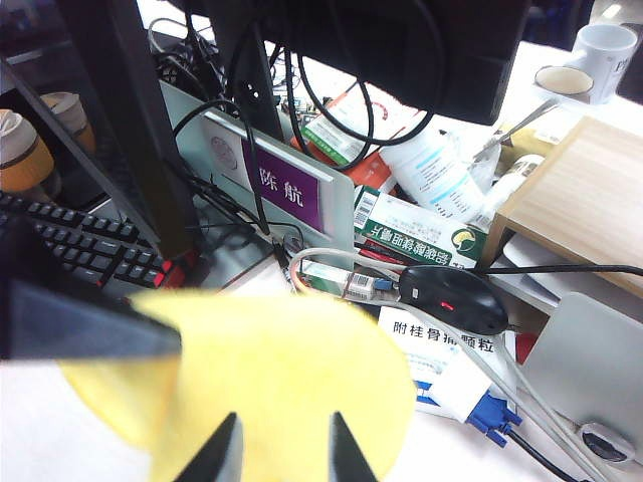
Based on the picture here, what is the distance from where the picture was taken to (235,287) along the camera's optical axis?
55.0 cm

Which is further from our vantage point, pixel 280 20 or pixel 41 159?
pixel 41 159

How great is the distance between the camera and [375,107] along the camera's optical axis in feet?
1.79

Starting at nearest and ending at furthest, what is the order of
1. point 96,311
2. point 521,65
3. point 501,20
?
point 96,311
point 501,20
point 521,65

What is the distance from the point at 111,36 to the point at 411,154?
37.7 centimetres

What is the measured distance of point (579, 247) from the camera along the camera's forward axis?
39.9cm

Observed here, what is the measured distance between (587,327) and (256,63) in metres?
0.39

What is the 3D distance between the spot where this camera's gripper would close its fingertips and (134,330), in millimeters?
102

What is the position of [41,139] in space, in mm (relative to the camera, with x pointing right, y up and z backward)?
(-412, 145, -662)

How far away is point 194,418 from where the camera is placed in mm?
182

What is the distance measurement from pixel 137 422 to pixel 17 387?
1.293ft

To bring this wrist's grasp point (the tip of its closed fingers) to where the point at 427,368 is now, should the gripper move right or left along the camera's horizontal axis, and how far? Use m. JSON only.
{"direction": "right", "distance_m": 0.107}

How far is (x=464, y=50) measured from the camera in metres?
0.39

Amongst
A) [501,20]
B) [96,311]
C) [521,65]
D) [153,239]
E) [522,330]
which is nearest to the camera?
[96,311]

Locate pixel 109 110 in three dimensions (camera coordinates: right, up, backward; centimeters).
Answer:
(-8.6, 5.1, -18.1)

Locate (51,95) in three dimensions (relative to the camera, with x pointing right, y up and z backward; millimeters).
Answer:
(-157, 82, -261)

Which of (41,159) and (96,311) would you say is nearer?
(96,311)

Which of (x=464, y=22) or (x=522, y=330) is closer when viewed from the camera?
(x=464, y=22)

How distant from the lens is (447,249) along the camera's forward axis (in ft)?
1.61

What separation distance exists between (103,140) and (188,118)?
0.32m

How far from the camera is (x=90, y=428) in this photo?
444 mm

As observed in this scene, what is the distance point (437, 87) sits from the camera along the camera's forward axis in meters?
0.43

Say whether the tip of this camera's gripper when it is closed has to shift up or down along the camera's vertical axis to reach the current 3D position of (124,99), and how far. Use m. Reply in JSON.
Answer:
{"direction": "up", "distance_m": 0.092}

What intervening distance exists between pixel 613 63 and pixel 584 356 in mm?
511

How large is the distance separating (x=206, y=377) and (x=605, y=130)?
50.8cm

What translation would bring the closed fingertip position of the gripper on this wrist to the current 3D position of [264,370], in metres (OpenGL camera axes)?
(-0.018, -0.019, -0.102)

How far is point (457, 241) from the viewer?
0.49 meters
